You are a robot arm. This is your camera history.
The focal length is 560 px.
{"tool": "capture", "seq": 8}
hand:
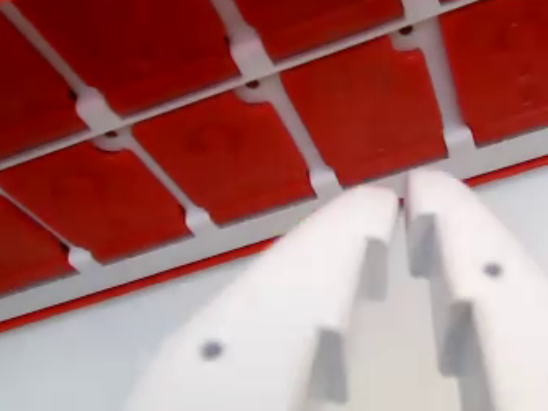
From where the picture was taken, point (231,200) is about 0.133 m away.
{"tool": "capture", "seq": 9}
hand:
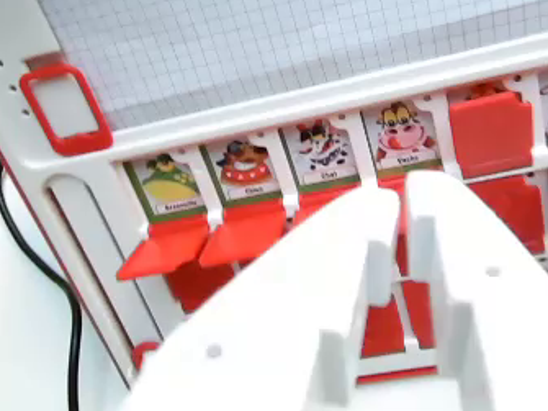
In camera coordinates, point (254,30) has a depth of 0.190 m.
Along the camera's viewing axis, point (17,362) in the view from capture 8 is 0.179 m out.
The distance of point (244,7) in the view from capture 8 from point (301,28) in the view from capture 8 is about 0.011 m.
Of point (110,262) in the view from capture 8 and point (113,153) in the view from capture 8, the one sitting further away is point (110,262) in the view from capture 8.
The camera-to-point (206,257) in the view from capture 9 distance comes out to 0.208 m.
